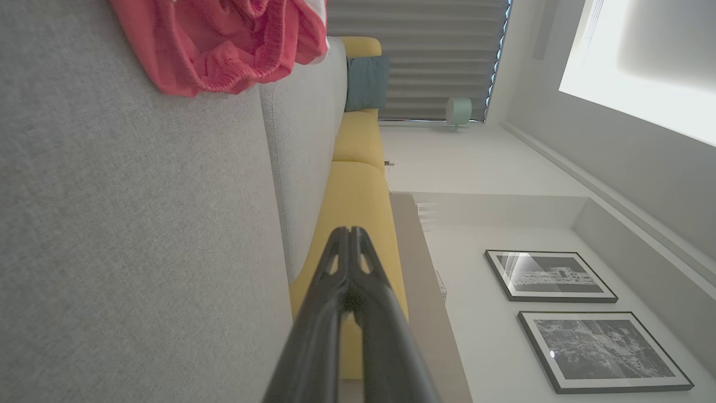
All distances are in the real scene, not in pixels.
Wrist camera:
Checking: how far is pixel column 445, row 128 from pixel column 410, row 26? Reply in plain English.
Estimated: 4.0 ft.
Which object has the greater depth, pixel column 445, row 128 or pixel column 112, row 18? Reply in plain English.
I think pixel column 445, row 128.
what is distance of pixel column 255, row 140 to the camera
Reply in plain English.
It's roughly 1.2 ft from the lens.
